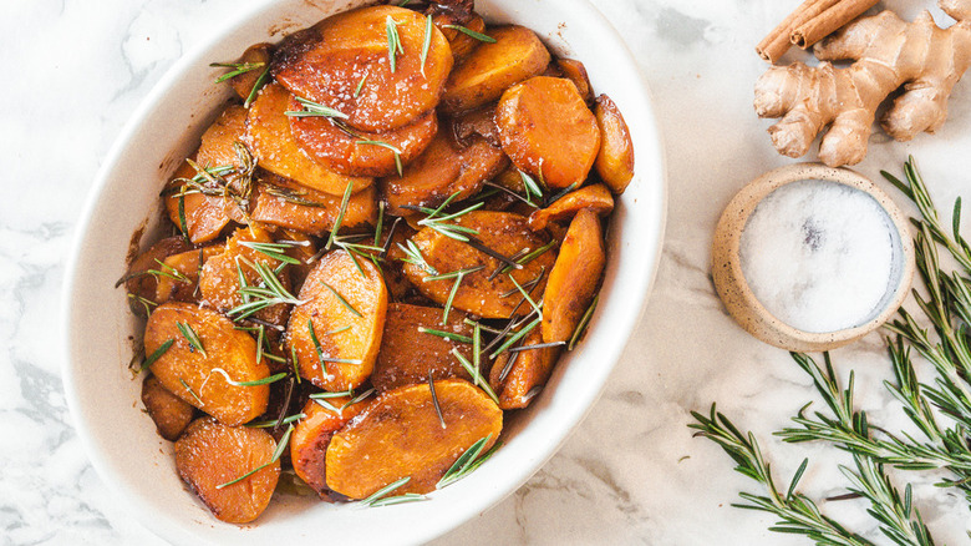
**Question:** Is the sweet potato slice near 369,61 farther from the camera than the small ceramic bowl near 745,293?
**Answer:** no

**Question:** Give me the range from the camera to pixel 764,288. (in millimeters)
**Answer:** about 431 mm

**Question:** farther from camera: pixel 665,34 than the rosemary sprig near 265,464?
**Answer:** yes

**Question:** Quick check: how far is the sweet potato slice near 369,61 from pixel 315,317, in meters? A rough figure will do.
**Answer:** about 0.10 m

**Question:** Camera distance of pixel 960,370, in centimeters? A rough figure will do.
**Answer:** about 45 cm

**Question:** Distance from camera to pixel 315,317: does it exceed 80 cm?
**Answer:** no

